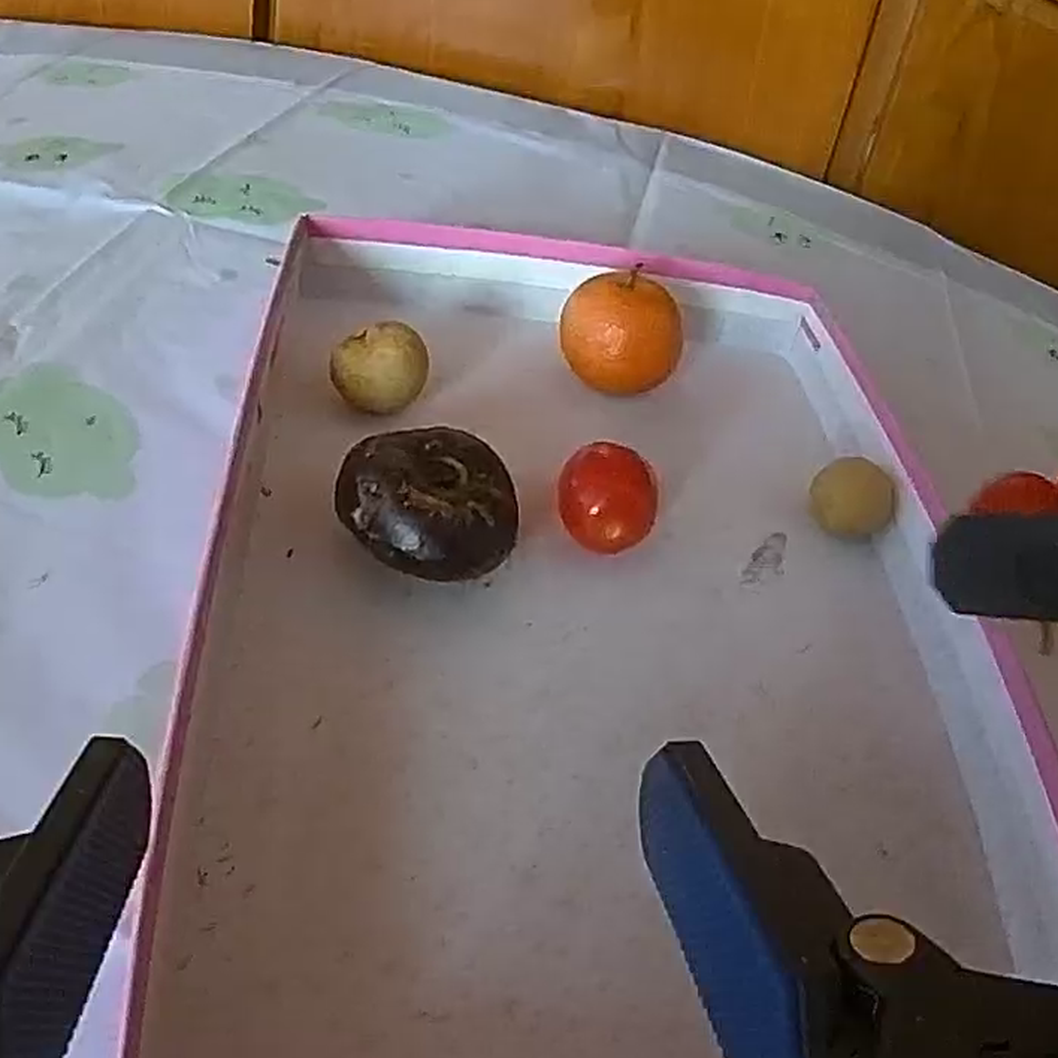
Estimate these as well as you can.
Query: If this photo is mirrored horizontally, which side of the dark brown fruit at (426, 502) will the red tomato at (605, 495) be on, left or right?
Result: left
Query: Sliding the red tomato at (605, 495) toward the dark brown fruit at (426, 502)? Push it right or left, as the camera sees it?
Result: left
